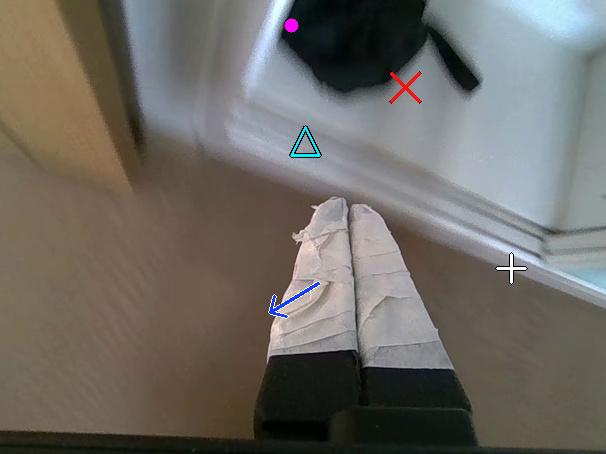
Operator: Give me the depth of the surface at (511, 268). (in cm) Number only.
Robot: 93.5
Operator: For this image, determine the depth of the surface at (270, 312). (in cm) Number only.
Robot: 77.4
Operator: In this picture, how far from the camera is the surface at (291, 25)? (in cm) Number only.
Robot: 69.9
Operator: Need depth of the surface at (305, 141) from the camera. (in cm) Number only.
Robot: 77.6
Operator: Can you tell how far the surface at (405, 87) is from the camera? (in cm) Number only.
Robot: 86.3
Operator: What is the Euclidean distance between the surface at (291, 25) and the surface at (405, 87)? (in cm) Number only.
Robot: 29.2
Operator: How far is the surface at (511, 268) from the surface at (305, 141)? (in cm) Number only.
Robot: 56.2
